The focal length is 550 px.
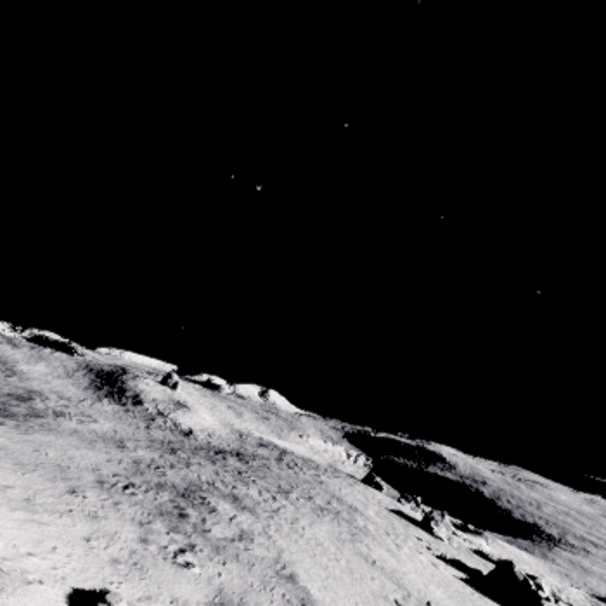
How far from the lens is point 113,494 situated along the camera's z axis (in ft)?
83.5

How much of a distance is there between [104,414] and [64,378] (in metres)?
18.7

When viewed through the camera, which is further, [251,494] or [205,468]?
[205,468]

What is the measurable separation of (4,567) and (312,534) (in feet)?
80.1

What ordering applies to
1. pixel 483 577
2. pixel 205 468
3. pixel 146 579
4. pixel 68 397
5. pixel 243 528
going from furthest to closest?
pixel 68 397 > pixel 483 577 > pixel 205 468 > pixel 243 528 > pixel 146 579

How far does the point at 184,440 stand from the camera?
58.3m

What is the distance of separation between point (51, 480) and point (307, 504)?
23745 mm

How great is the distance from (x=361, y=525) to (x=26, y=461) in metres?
27.4

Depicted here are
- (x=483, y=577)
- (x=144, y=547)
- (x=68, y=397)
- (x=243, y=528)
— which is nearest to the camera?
(x=144, y=547)

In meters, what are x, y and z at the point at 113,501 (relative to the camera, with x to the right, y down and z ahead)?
(-8.76, 9.18, 24.27)

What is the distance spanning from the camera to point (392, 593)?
31.3 m

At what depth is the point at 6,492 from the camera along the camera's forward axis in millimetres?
18278

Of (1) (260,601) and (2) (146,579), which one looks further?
(1) (260,601)

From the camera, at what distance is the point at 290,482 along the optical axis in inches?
1980

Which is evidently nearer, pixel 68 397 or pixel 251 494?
pixel 251 494

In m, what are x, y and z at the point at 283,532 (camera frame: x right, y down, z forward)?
(-1.41, 13.10, 31.82)

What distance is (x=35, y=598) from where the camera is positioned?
12.0 metres

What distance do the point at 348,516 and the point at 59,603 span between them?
35.4m

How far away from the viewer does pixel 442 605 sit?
34.6 meters

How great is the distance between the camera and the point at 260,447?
74.7 metres

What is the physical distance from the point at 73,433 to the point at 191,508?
15.0 meters

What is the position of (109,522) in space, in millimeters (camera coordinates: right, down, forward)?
(-7763, 8821, 21113)

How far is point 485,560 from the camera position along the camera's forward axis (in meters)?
61.1
